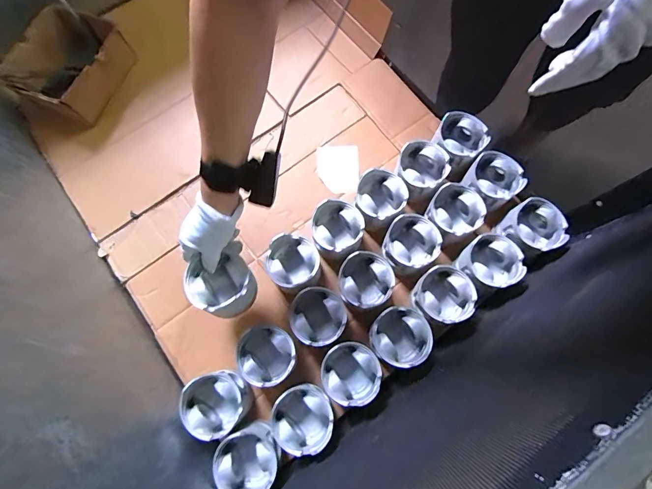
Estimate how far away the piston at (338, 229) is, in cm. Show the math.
Edges: (337, 199), (337, 259)
Actual size ~ 11.0 cm
Size in pixels = 259 - 199 = 60 px
Focal length ~ 350 px
Distance = focal length * actual size / size in pixels = 350 * 11.0 / 60 = 64.2 cm
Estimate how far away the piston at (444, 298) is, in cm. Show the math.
Edges: (411, 295), (477, 295)
Actual size ~ 11.5 cm
Size in pixels = 477 - 411 = 66 px
Distance = focal length * actual size / size in pixels = 350 * 11.5 / 66 = 61.0 cm
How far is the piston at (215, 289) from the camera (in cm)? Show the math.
Edges: (182, 285), (257, 285)
Actual size ~ 11.3 cm
Size in pixels = 257 - 182 = 75 px
Distance = focal length * actual size / size in pixels = 350 * 11.3 / 75 = 52.7 cm
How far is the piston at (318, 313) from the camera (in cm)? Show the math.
Edges: (318, 286), (318, 347)
Actual size ~ 10.5 cm
Size in pixels = 347 - 286 = 61 px
Distance = focal length * actual size / size in pixels = 350 * 10.5 / 61 = 60.2 cm
